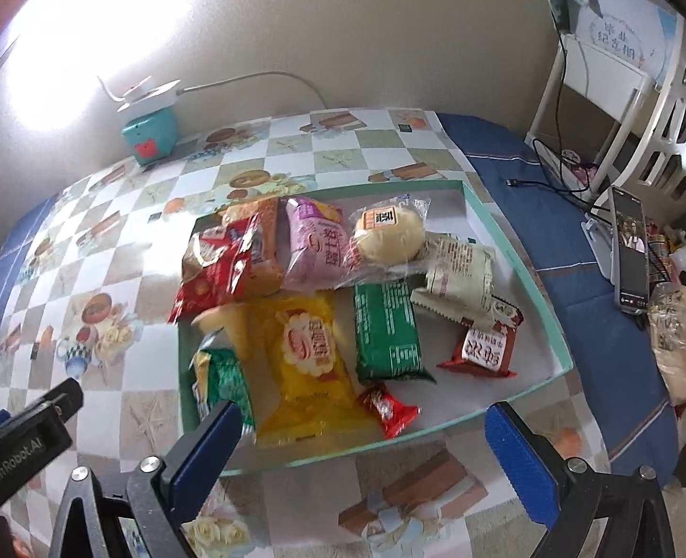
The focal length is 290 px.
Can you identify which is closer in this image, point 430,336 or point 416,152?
point 430,336

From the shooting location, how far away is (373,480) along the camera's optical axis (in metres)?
0.160

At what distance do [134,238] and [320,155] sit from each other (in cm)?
26.5

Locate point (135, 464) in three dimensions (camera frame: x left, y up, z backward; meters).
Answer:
(0.172, -0.139, -0.155)

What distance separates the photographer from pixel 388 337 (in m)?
0.194

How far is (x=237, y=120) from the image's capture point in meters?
0.455

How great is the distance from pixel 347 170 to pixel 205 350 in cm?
27.7

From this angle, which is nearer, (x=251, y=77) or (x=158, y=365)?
(x=158, y=365)

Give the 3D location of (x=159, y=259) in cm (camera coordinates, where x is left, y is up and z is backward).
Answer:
(19.9, 2.7, -27.4)

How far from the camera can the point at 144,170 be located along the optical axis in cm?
39.5

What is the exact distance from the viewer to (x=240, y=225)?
0.203 meters

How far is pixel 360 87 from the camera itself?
1.469 feet

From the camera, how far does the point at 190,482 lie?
0.059 m

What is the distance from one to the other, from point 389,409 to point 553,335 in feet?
0.515

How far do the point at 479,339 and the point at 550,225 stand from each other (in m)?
0.245

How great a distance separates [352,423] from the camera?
169 mm

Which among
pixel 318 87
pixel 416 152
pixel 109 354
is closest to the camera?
pixel 109 354
